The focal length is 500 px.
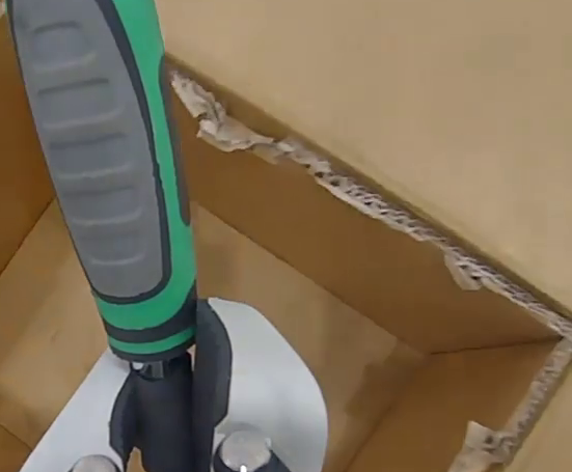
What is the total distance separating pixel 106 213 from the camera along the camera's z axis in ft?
0.296

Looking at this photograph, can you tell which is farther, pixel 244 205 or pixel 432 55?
pixel 244 205

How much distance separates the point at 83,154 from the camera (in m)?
0.085

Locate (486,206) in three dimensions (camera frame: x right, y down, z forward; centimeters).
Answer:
(7.7, -0.9, 22.0)

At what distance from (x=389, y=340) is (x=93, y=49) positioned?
323mm

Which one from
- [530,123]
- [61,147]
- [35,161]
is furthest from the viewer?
[35,161]

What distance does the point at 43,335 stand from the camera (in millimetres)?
335

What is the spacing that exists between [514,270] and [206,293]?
209mm

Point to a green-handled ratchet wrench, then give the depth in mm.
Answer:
(90, 112), 81 mm

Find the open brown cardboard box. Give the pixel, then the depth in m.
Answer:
(414, 40), 0.222 m

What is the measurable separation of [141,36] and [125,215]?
0.030 metres

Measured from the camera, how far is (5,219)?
0.307 meters

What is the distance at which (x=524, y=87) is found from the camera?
0.722ft

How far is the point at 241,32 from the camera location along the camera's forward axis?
0.739 ft

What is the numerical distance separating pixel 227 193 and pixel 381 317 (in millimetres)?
135

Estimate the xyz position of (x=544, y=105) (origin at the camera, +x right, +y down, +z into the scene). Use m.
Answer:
(0.097, -0.048, 0.220)

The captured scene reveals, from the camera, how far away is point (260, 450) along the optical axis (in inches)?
3.13

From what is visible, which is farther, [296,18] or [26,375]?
[26,375]

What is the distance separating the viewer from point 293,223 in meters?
0.291
